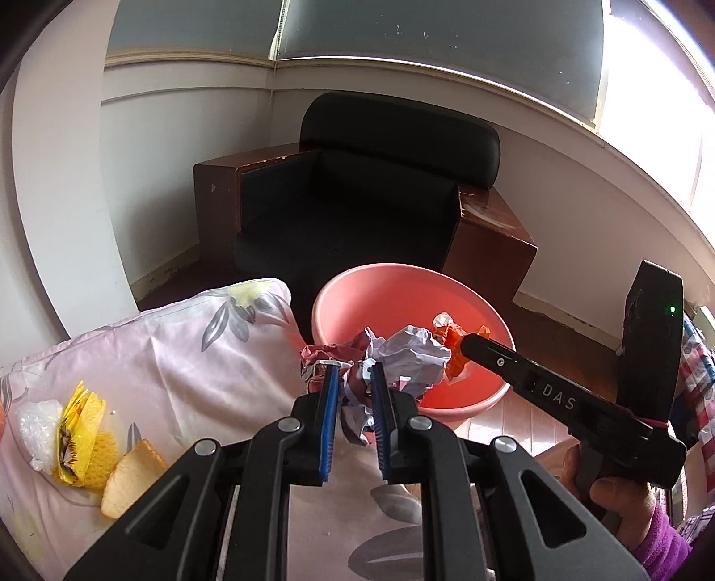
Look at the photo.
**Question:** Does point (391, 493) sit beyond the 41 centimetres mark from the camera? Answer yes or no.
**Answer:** No

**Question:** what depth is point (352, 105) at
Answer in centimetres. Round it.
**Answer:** About 90 centimetres

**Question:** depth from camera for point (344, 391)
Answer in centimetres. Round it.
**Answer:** About 12 centimetres

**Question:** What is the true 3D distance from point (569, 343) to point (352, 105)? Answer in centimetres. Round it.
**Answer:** About 153 centimetres

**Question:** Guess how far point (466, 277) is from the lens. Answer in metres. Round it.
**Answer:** About 0.55 metres

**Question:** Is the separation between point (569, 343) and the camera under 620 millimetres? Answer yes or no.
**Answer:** No

